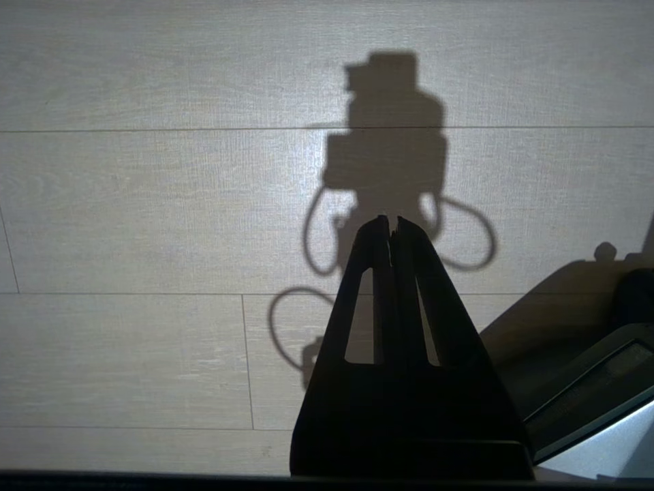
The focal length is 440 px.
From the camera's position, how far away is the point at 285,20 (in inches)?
18.66

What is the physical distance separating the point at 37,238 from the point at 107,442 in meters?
0.297

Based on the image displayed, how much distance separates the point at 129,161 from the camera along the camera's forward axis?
1.728ft

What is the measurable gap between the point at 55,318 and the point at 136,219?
7.15 inches

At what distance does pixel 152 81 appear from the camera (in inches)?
19.74

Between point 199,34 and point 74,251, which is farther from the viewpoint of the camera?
point 74,251

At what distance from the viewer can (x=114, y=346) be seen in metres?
0.591

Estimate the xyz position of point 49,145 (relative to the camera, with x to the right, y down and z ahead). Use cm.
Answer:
(-31.9, -11.5, 53.0)

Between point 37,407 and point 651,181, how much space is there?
2.750ft

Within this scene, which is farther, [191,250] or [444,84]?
[191,250]

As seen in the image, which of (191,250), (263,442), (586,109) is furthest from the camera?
(263,442)

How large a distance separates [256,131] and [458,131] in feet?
0.743

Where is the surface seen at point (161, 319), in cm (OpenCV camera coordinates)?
(-20.9, 9.4, 57.5)

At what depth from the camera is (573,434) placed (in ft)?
1.038

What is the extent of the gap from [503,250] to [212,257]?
35.0 cm

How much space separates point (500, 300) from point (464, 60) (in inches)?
11.07

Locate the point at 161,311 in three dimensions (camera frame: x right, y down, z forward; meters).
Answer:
(-0.207, 0.084, 0.572)

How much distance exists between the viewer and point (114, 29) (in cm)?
49.1

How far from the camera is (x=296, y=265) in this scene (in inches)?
21.33

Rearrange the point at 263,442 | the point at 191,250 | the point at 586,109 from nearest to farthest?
the point at 586,109 < the point at 191,250 < the point at 263,442

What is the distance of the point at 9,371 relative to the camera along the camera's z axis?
0.617 m

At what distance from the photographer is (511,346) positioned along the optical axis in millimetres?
547
